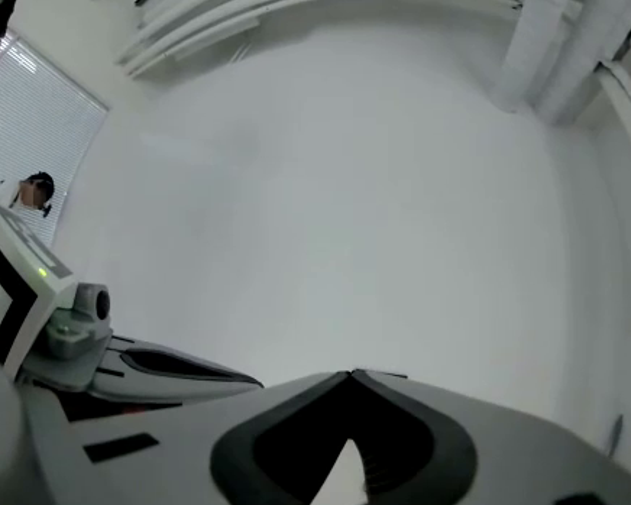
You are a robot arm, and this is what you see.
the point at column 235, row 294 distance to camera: 78.1 centimeters
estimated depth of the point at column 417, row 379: 50.2 centimeters
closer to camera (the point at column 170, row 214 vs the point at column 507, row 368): the point at column 507, row 368
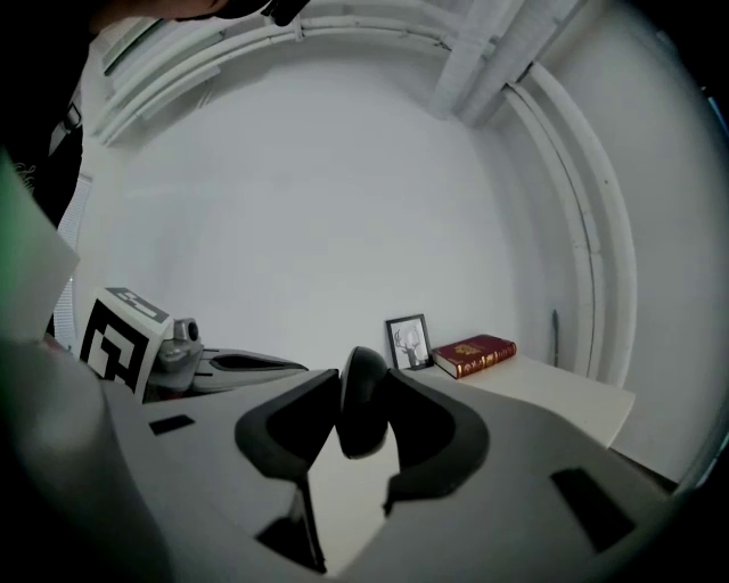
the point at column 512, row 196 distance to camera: 68.2 centimeters
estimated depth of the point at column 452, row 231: 66.1 centimeters
